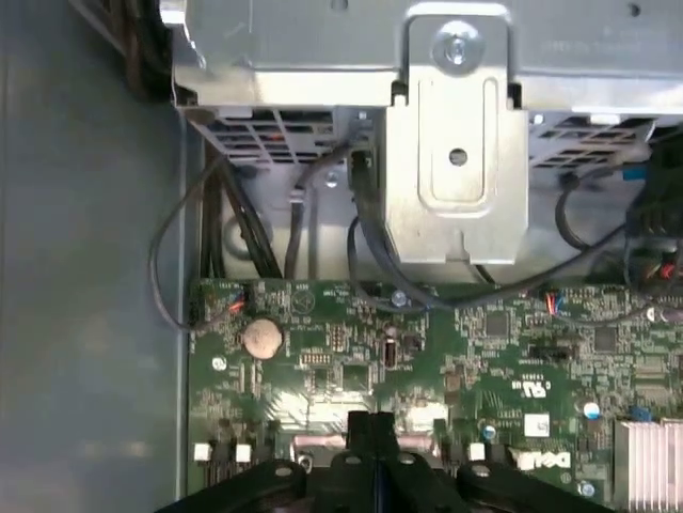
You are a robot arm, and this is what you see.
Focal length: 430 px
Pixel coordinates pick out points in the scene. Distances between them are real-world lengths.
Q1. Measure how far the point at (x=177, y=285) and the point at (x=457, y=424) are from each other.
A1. Approximately 16.1 cm.

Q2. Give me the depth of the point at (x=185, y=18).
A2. Estimated at 8.8 cm.

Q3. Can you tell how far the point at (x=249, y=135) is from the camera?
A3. The camera is 18.0 cm from the point at (x=249, y=135).

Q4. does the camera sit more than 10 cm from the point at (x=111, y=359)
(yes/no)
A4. yes

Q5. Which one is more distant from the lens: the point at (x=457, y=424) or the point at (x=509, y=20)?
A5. It's the point at (x=457, y=424).

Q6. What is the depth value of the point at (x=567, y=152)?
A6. That's 19.9 cm.

